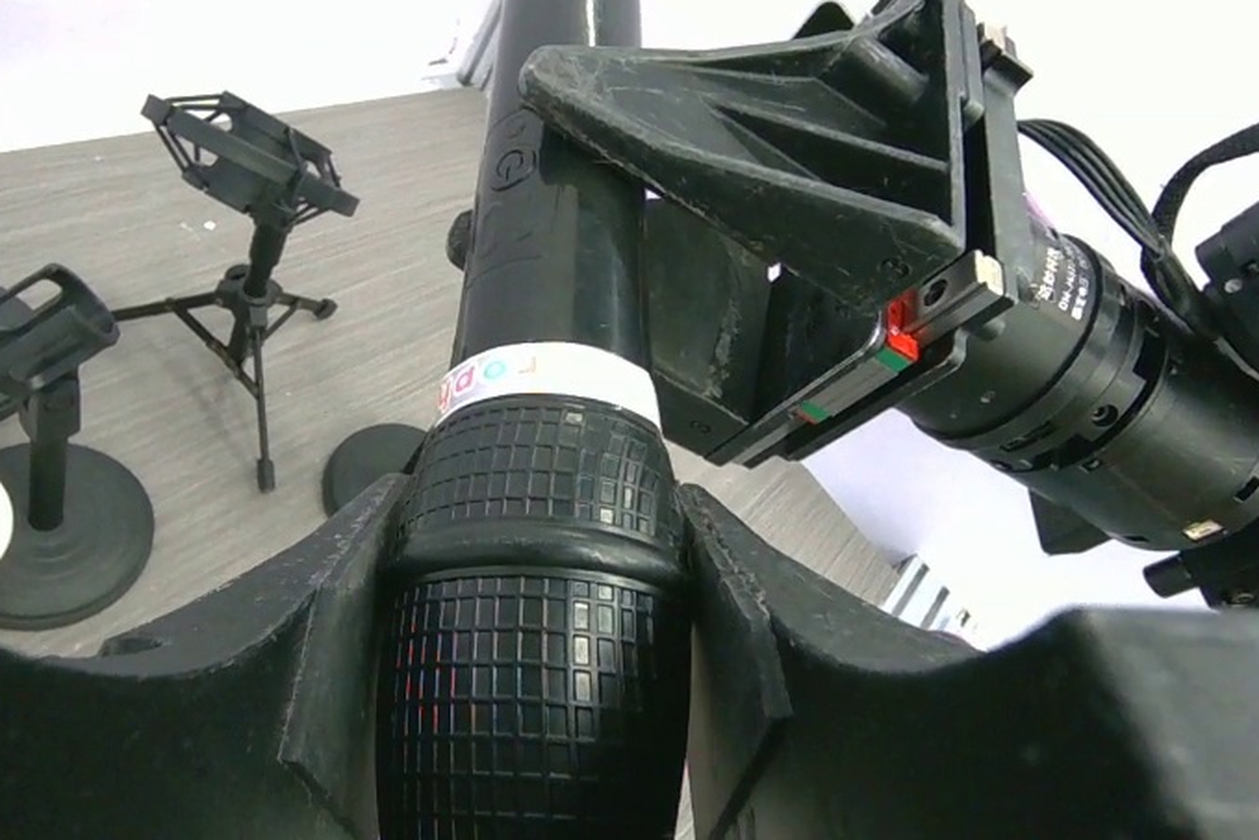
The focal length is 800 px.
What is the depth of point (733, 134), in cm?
14.8
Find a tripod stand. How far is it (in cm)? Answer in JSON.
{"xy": [253, 162], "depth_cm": 31.3}
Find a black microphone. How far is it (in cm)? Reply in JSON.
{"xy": [531, 696], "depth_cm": 9.4}
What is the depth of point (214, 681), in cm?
5.7
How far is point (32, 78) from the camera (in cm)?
59.7
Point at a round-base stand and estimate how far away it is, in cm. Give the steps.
Pixel: (67, 572)
Endpoints: (48, 627), (75, 446)
Apparent size = sqrt((75 - 48)^2 + (627 - 446)^2) = 183 px
Real size: about 10.7 cm
Depth = focal length * real size / apparent size = 800 * 10.7 / 183 = 46.8 cm
